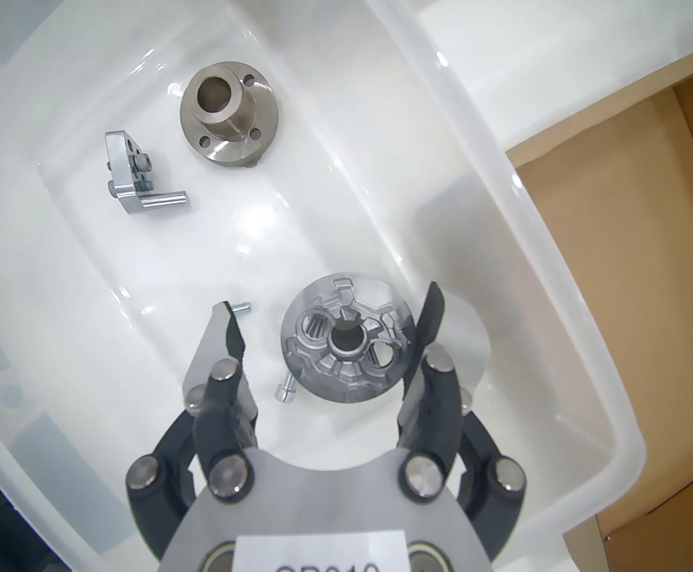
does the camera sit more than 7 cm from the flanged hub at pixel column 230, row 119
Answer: Yes
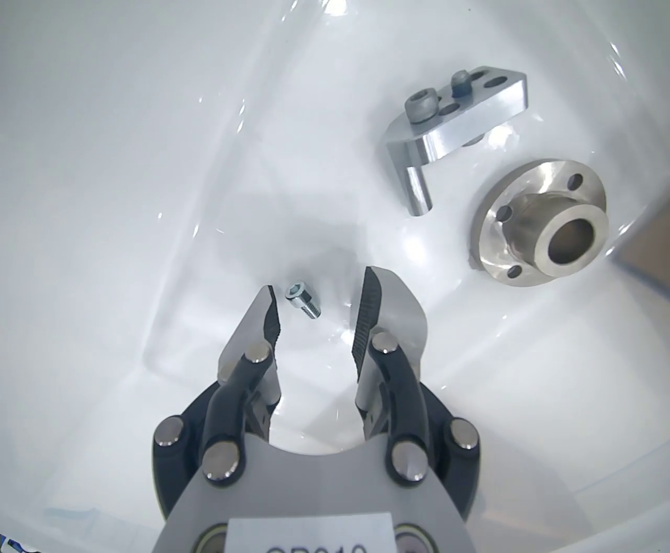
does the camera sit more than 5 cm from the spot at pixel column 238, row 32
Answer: Yes
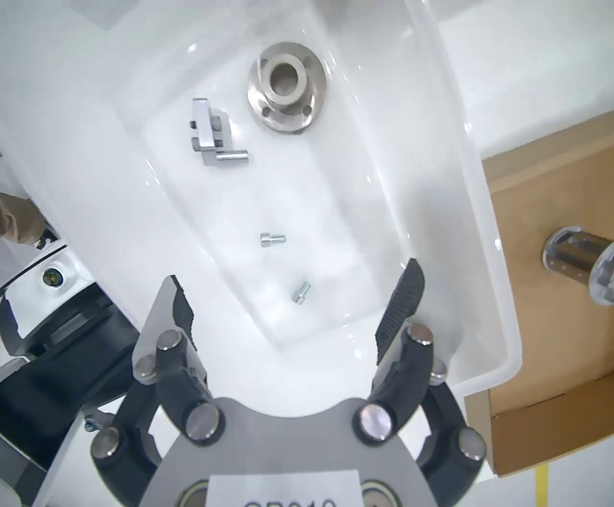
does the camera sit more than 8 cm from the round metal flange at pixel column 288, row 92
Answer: Yes
